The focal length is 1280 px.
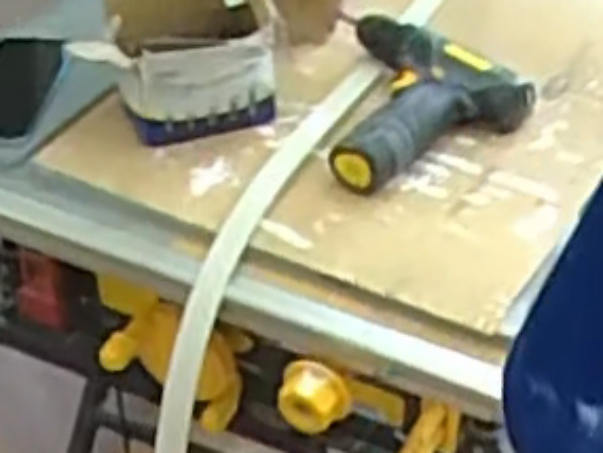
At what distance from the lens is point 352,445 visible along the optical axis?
3.789 feet

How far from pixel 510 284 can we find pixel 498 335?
44 millimetres

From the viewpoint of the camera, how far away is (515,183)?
100.2 centimetres

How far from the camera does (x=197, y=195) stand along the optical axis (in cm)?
101.2

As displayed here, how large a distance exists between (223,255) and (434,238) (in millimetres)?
159

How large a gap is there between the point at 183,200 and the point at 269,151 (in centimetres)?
8.7

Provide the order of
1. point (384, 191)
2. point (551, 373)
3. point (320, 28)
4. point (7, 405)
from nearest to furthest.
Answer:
point (551, 373), point (384, 191), point (320, 28), point (7, 405)

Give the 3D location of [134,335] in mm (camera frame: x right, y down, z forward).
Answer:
(-138, 90, 1062)

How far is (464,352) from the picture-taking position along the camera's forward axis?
88.2cm

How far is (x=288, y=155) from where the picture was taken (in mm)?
1039

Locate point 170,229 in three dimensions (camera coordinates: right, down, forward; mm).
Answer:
(-101, 3, 996)

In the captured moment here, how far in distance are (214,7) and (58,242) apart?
242 millimetres

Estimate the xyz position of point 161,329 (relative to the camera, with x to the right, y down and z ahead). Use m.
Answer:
(-0.117, 0.086, 1.073)

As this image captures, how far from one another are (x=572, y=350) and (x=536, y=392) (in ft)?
0.09

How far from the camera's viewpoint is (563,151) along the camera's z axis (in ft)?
3.37

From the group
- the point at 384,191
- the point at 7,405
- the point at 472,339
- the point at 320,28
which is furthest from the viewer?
the point at 7,405

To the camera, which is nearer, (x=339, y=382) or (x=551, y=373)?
(x=551, y=373)

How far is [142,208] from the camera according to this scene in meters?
1.01

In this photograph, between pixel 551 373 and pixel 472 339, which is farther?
pixel 472 339

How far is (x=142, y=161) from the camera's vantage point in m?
1.03

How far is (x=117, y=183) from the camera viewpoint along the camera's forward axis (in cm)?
102.3

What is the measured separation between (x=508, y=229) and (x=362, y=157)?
123 mm

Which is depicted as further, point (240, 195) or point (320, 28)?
point (320, 28)
